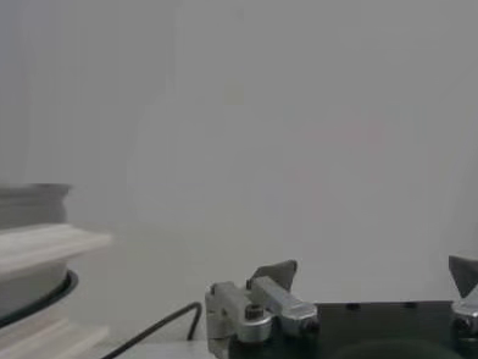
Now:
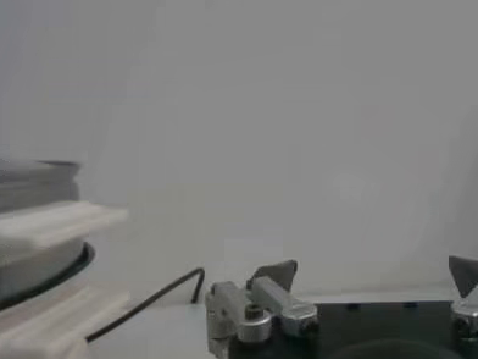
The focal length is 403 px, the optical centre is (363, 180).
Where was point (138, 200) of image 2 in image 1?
[137, 229]
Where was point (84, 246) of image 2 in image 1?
[67, 274]
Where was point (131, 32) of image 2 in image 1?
[140, 60]
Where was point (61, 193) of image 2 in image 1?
[44, 215]
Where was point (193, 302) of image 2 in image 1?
[189, 338]
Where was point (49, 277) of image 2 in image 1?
[19, 308]
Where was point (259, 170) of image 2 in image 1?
[263, 200]
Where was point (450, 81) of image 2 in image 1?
[461, 111]
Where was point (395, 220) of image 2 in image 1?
[404, 254]
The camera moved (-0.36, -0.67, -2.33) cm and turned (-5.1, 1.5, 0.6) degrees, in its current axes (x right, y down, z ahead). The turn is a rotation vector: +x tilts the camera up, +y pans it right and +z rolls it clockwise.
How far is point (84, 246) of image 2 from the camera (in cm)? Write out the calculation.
In image 1: (67, 274)
Lens distortion: small
With the camera's turn undone = (67, 274) rotated by (5.1, -1.5, -0.6) degrees = (57, 241)
Shift in x = 57 - 84 = -27 px
Pixels from centre = 57 - 363 = -306 px
Depth = (focal length · move right - pixels from centre · move ahead) / shift = (403 · (-0.36) - (-306) · (-2.33)) / (-27) = (-145.08 - 712.98) / (-27) = -858.06 / (-27) = 31.8 cm
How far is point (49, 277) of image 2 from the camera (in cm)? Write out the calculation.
In image 1: (19, 308)
Lens distortion: too large to triangulate
Depth by eye ≈ 25.5 cm
